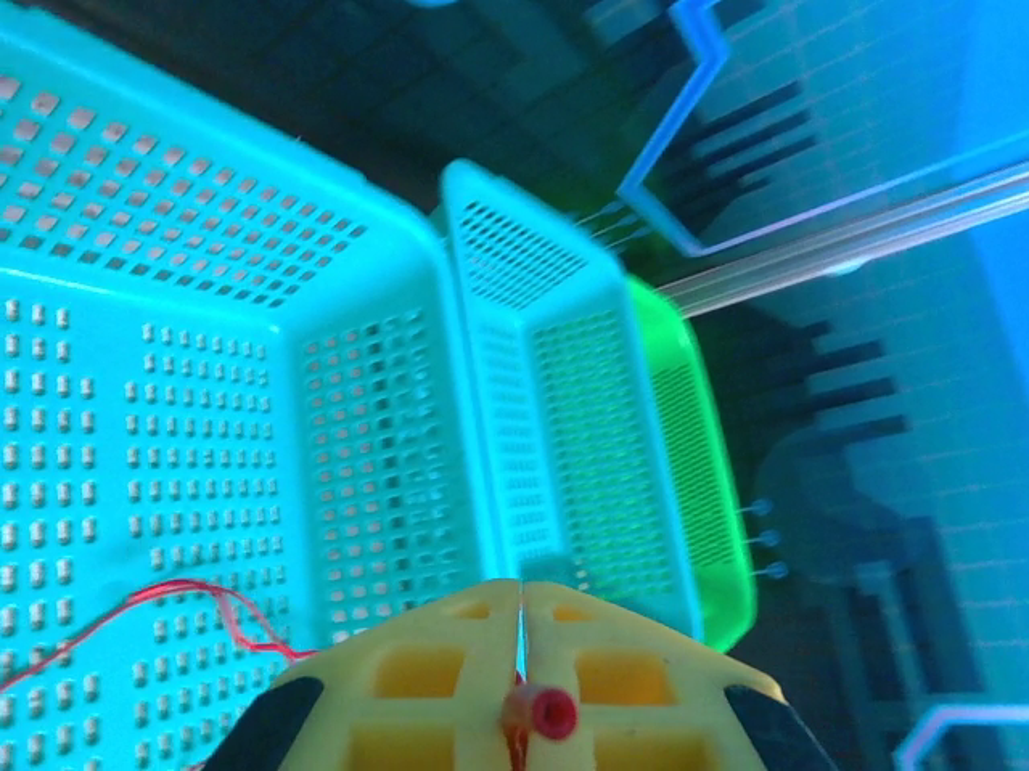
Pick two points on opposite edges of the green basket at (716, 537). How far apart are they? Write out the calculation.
Physical size ≈ 37.3 cm
Edges: (663, 298), (736, 640)
Size in the image = sqrt((736 - 663)^2 + (640 - 298)^2) = 350 px
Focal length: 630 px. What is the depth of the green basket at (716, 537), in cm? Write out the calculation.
Distance = focal length * physical size / size in the image = 630 * 37.3 / 350 = 67.1 cm
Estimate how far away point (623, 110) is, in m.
0.433
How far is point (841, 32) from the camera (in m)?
0.397
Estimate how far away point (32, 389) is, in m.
0.249
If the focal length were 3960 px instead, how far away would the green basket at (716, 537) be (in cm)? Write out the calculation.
Distance = focal length * physical size / size in the image = 3960 * 37.3 / 350 = 422.0 cm
